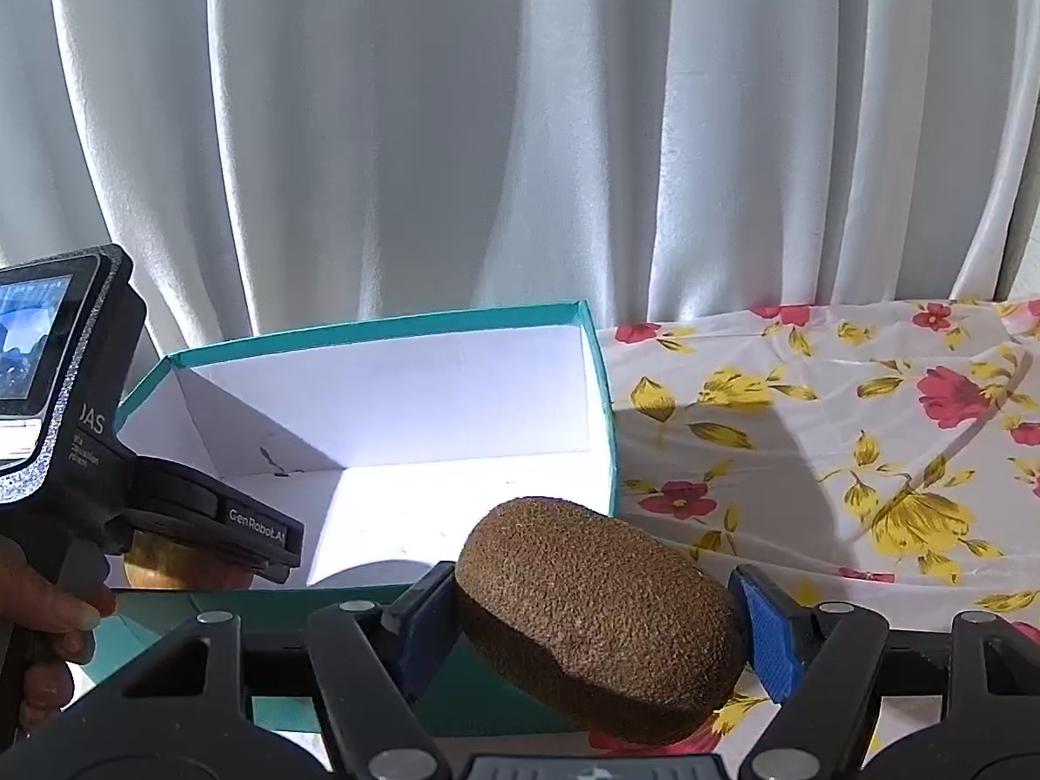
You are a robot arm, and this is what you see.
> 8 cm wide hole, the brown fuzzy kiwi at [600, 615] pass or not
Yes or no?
yes
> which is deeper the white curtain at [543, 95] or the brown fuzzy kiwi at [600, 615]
the white curtain
